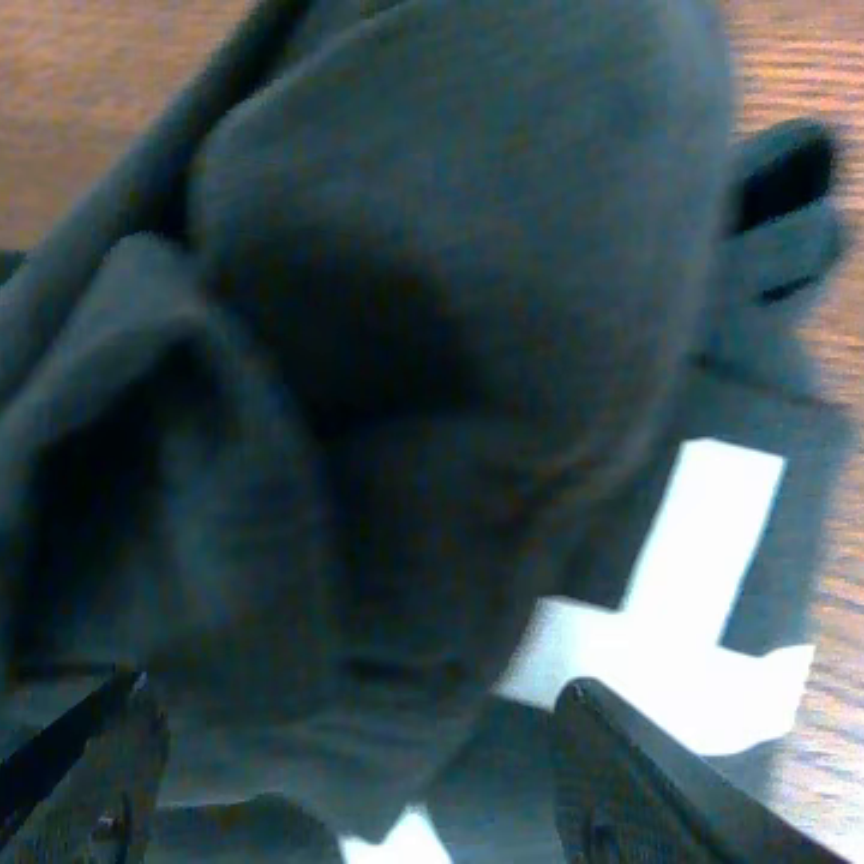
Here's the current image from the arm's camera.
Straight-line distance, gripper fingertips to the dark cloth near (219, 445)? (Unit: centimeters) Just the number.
4.3

